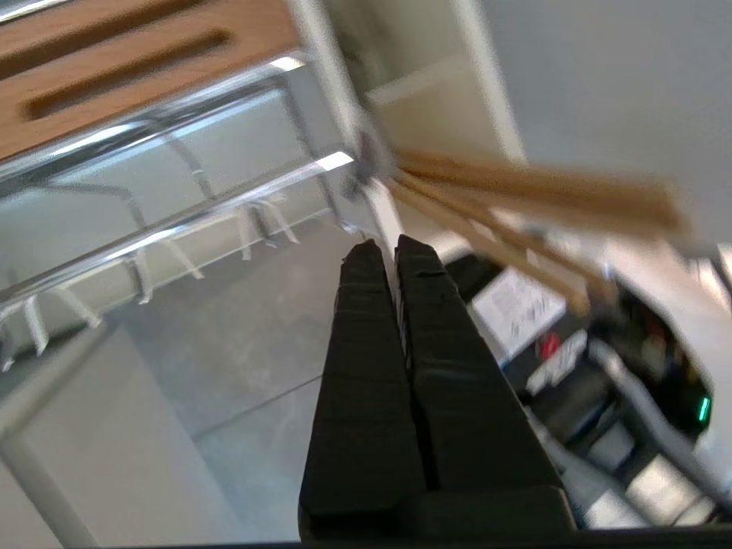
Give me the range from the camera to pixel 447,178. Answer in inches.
About 10 inches.

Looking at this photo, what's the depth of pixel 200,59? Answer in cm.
That's 21 centimeters.

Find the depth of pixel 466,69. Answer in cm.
It's about 23 centimeters away.

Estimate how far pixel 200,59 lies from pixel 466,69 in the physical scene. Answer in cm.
Somewhere around 12 centimeters.

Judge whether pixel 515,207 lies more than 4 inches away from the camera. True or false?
True.

